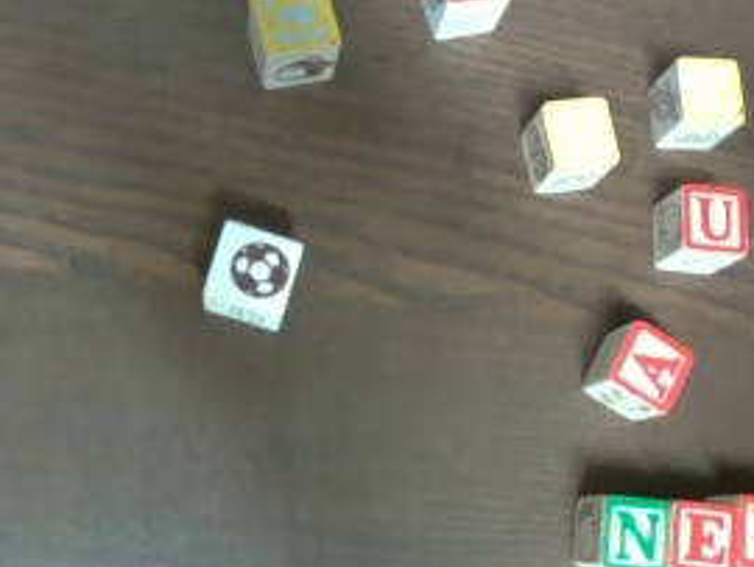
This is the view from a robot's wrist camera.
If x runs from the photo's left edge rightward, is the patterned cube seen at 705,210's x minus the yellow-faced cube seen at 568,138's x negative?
No
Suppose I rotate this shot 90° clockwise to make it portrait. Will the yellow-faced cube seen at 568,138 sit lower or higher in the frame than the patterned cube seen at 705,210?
Higher
